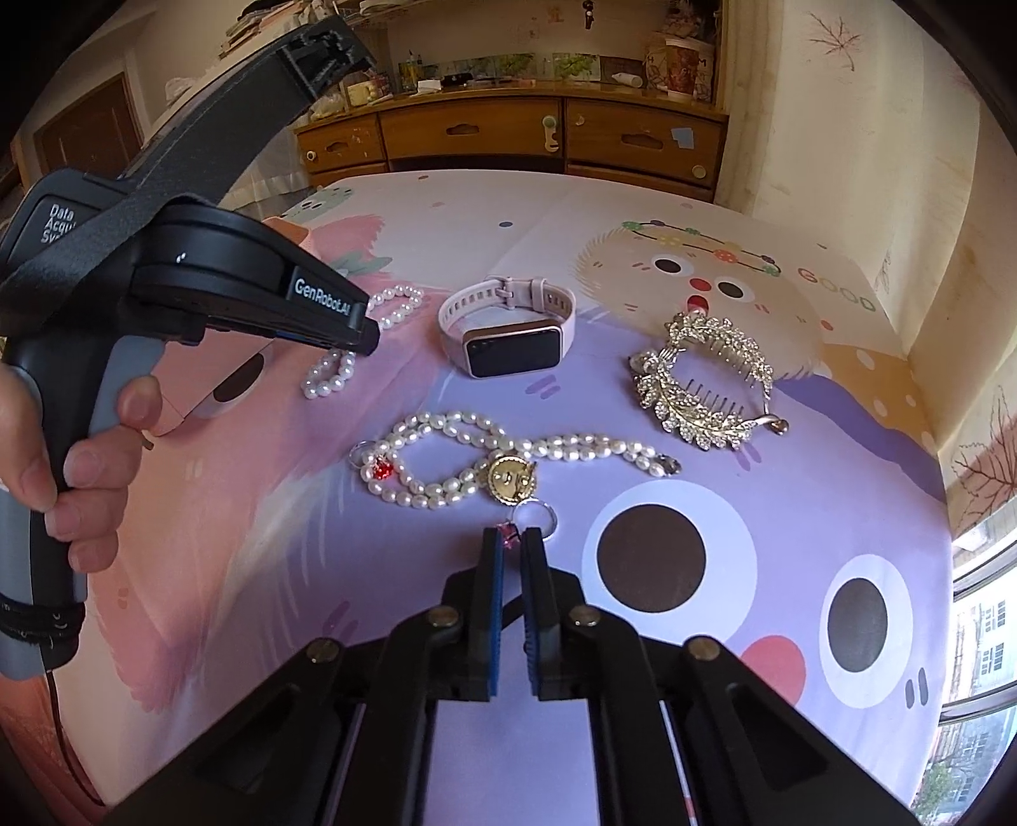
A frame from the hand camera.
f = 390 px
Do you know how wide the pink watch is? Measure in mm. -> ~67 mm.
Which has the larger distance to the camera, the gold rhinestone hair comb or the wooden dresser? -> The wooden dresser.
Estimate how far the pink watch at 510,348 lies from the gold rhinestone hair comb at 707,422 in the physical scene. Measure in mm. -> ~90 mm.
